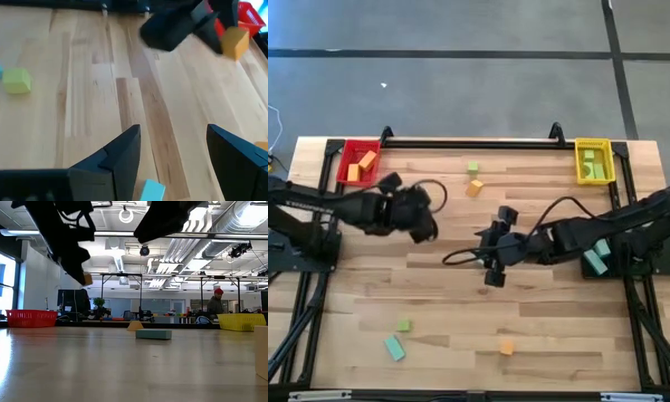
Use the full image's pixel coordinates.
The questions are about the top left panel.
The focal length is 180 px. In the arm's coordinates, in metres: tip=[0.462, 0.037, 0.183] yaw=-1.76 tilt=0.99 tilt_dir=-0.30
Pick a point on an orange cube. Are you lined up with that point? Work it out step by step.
Orange cube: at (236, 43)
Going straight down, the gripper lands at: (145, 186)
Offset right in the image: about 0.087 m
Offset up in the image: about 0.135 m
Image right, in the arm's axes = (cos(yaw), sin(yaw)) = (cos(-1.76), sin(-1.76)) = (-0.188, -0.982)
Image up, in the arm's axes = (-sin(yaw), cos(yaw)) = (0.982, -0.188)
Move = offset right * image right + offset up * image up = 0.087 * (-0.188, -0.982) + 0.135 * (0.982, -0.188) = (0.116, -0.111) m
Goal = tip + move = (0.462, 0.037) + (0.116, -0.111) = (0.578, -0.074) m
Distance to move = sqrt(0.116^2 + (-0.111)^2) = 0.161 m
Lined up (within 0.02 m)? 0.161 >= 0.02, so no
